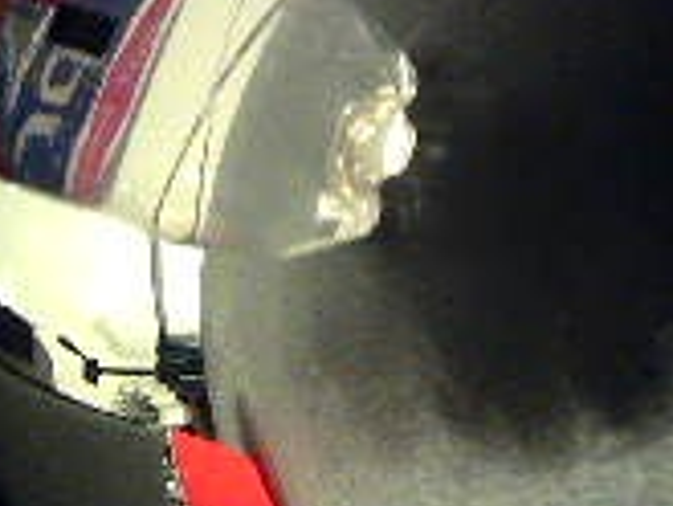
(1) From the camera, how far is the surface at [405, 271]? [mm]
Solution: 77
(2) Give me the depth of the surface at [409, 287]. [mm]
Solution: 75
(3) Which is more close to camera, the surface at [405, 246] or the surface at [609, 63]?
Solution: surface at [609, 63]
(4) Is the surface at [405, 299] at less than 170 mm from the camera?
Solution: Yes.
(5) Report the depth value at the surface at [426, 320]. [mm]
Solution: 70
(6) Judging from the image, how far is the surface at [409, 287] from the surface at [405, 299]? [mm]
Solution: 4
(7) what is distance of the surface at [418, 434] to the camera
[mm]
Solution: 72
